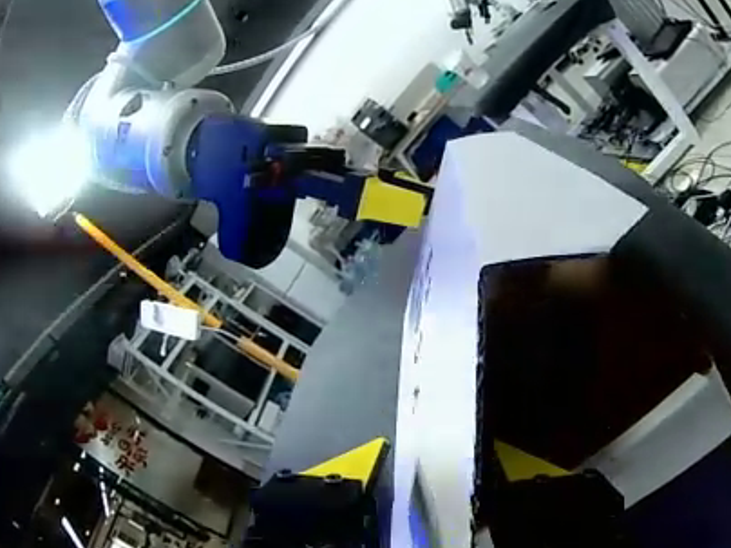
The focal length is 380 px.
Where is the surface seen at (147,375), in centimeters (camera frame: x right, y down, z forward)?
(-207.6, 87.0, 306.6)

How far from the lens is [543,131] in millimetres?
393

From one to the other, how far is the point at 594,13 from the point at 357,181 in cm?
128.2

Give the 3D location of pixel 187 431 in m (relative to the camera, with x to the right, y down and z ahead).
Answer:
(-1.674, 1.351, 2.990)

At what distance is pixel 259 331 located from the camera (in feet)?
12.60

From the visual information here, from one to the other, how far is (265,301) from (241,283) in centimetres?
34.6

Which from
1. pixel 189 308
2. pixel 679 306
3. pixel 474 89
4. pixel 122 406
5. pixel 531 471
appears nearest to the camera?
pixel 531 471

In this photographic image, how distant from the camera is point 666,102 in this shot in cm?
101.2

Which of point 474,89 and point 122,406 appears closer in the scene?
point 474,89

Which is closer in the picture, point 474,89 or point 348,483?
point 348,483

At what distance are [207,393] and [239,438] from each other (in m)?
0.50

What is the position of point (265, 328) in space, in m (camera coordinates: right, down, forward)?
(-1.040, 0.534, 3.808)

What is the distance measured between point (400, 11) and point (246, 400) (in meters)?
4.52

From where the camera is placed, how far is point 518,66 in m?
1.02

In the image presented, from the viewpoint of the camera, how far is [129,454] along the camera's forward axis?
2624 mm

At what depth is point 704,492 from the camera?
0.07 metres

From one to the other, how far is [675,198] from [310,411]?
138.3 cm

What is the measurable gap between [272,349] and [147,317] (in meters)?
2.67

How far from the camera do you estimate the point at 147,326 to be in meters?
1.18

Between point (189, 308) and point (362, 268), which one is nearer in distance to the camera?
point (189, 308)

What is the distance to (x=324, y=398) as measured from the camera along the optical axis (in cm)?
52.0

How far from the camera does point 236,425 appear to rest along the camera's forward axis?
3040 millimetres

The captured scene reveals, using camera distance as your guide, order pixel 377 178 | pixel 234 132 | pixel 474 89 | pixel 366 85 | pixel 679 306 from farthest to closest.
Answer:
pixel 366 85
pixel 474 89
pixel 234 132
pixel 377 178
pixel 679 306
